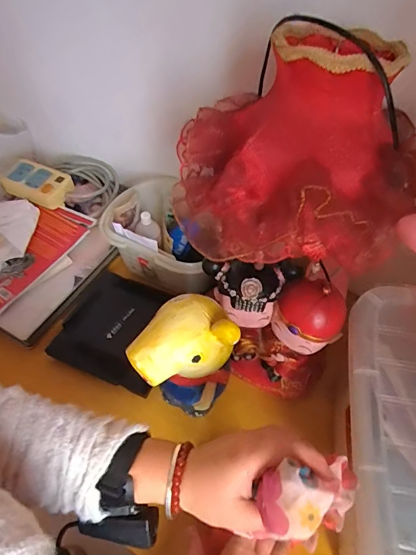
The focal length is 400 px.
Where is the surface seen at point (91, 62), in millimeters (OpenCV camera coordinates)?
(-218, -399, 759)

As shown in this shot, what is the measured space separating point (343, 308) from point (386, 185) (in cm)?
14.6

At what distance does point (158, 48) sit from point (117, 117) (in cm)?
26.6

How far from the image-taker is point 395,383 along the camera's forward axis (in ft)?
1.458

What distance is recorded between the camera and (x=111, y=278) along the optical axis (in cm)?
68.7

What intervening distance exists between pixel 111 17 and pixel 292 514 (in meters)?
0.691

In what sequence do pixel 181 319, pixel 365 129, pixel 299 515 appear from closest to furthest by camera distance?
1. pixel 299 515
2. pixel 365 129
3. pixel 181 319

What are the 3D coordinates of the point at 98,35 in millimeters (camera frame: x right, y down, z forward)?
(-183, -399, 677)

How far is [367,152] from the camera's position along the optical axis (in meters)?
0.364

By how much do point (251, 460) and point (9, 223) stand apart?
627 mm

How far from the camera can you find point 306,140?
1.197 feet

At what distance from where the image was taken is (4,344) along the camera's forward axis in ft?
2.041

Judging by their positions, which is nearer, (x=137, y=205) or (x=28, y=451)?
(x=28, y=451)

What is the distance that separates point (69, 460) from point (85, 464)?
14 mm

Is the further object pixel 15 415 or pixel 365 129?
pixel 365 129

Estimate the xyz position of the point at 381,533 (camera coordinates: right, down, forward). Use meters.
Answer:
(0.144, 0.212, 0.320)

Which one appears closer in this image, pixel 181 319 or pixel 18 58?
pixel 181 319

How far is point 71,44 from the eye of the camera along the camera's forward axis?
0.663m

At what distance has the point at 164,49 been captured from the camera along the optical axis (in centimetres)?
81.9

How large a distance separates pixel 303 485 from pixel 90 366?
0.412 m

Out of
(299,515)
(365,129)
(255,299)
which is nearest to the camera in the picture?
(299,515)

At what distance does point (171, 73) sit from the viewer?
0.927m

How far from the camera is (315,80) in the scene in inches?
13.36
